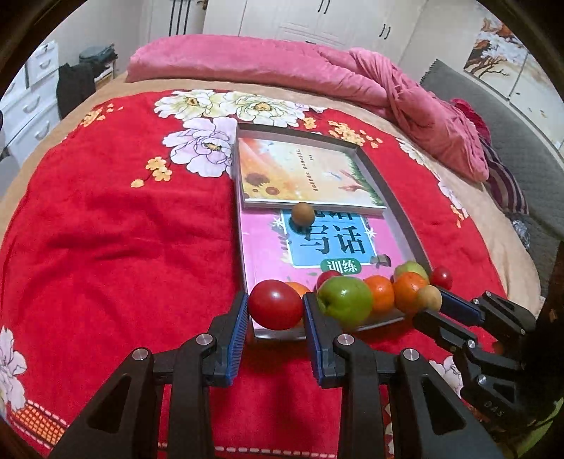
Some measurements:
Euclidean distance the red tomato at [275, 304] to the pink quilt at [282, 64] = 0.710 m
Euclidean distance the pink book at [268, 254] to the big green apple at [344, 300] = 0.094 m
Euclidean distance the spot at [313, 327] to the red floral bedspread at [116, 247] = 0.198 m
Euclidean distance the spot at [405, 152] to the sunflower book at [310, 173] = 0.338 m
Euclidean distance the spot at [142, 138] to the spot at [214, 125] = 0.121 m
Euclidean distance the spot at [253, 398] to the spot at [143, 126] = 0.391 m
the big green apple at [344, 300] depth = 0.140 m
